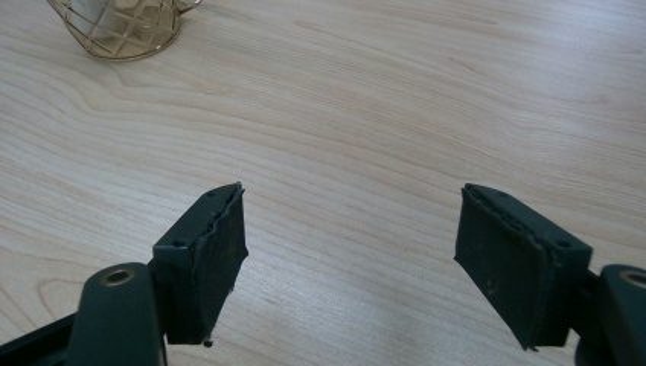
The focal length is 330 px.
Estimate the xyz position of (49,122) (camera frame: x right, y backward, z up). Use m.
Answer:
(-0.161, -0.194, 0.035)

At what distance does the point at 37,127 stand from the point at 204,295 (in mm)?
196

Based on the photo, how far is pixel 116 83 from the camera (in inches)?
8.37

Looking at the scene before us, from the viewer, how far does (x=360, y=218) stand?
0.159 metres

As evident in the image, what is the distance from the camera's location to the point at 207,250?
71 mm

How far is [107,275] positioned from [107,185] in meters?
0.127

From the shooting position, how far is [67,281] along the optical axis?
0.469 ft

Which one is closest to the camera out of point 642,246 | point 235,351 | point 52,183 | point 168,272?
point 168,272

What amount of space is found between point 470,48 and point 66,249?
0.267m

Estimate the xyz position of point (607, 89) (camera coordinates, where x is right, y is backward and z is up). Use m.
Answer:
(0.181, -0.209, 0.059)

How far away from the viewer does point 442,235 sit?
0.154m

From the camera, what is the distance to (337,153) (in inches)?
7.11

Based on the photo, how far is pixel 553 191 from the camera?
16.7 centimetres

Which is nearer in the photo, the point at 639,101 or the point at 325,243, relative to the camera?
the point at 325,243

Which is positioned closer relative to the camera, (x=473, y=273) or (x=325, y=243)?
(x=473, y=273)

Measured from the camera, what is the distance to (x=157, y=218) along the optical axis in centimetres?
15.9

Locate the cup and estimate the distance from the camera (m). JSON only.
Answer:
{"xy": [122, 31], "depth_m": 0.212}
